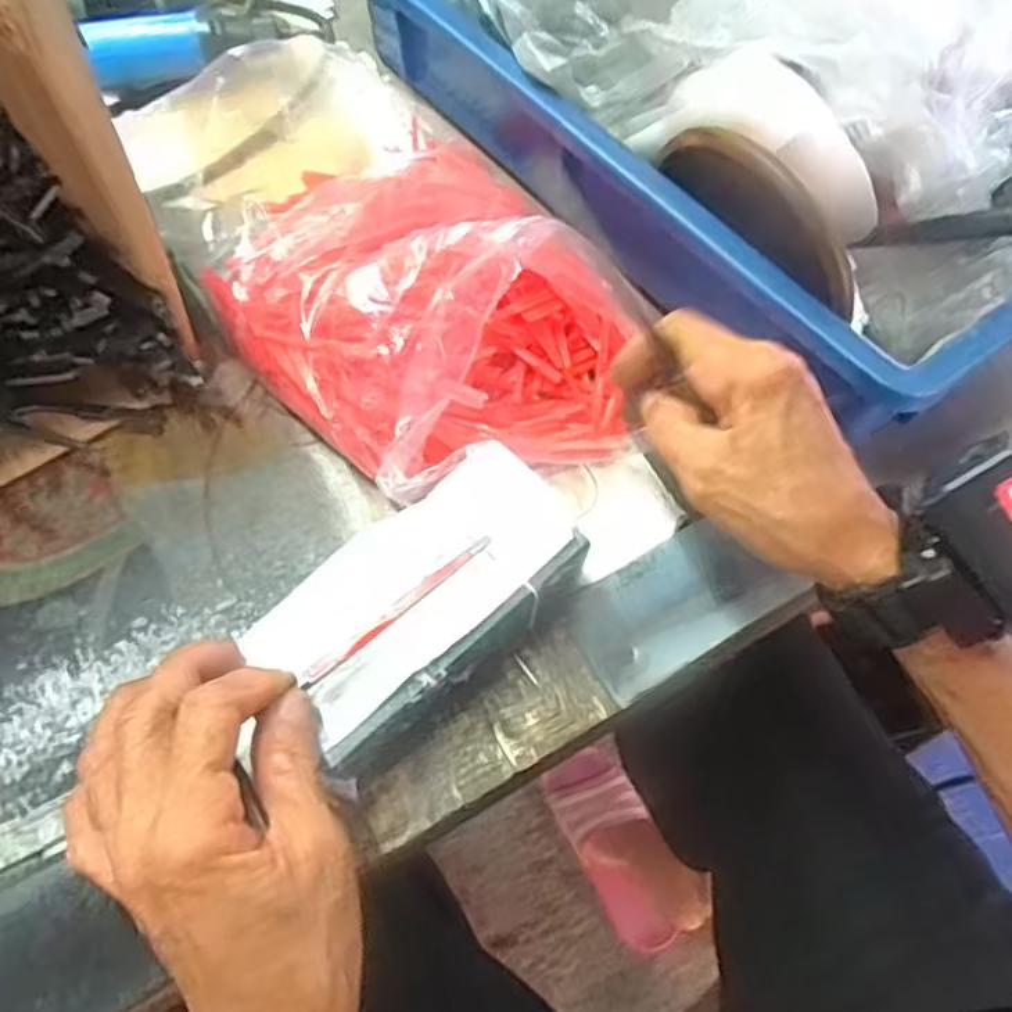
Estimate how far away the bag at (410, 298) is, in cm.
40.8
